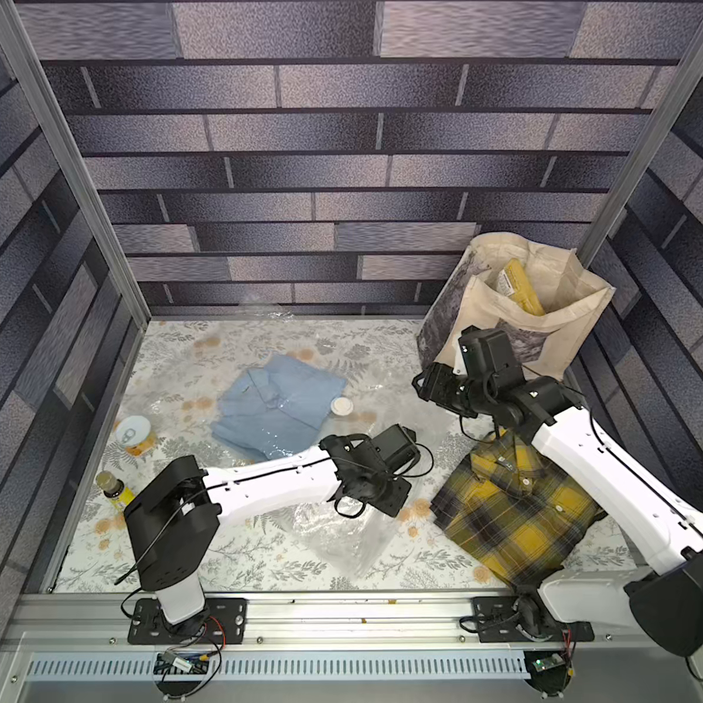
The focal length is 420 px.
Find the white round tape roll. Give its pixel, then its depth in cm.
(132, 431), 93.4 cm
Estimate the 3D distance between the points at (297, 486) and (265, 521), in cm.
39.9
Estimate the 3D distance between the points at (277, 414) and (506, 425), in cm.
58.0
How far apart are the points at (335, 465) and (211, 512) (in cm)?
18.4
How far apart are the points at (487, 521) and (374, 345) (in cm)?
52.6
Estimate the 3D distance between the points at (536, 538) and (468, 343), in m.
0.46
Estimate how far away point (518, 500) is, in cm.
83.7
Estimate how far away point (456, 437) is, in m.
0.99
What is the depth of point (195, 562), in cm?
47.2
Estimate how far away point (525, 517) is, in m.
0.82
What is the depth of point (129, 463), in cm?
95.2
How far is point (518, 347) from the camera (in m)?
0.93
